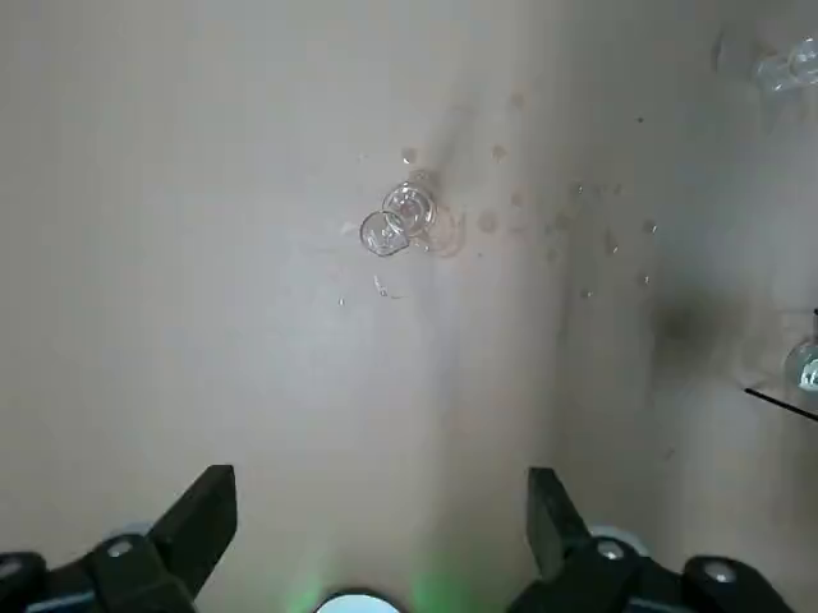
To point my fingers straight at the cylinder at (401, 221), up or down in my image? Up
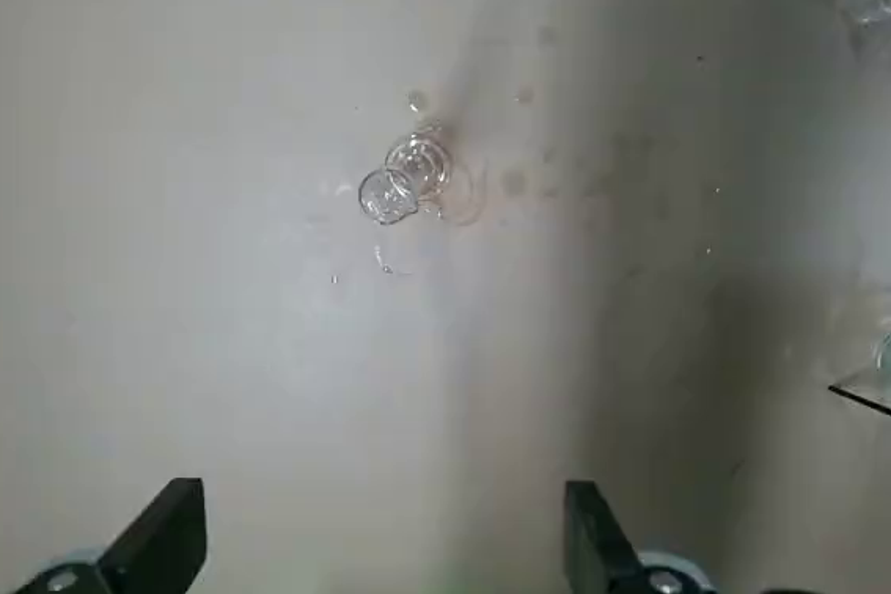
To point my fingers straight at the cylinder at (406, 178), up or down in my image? Up
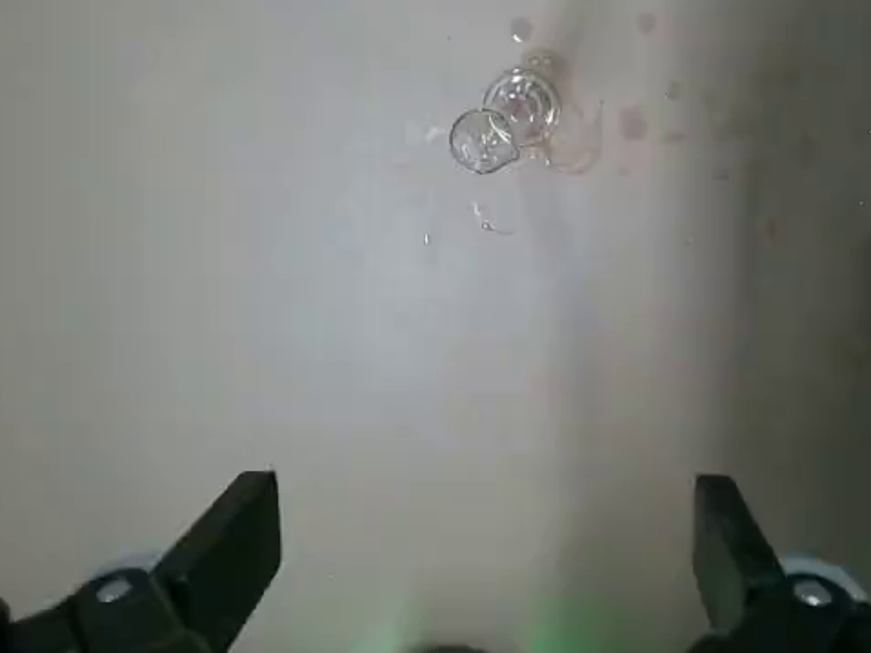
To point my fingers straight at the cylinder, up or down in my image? Up
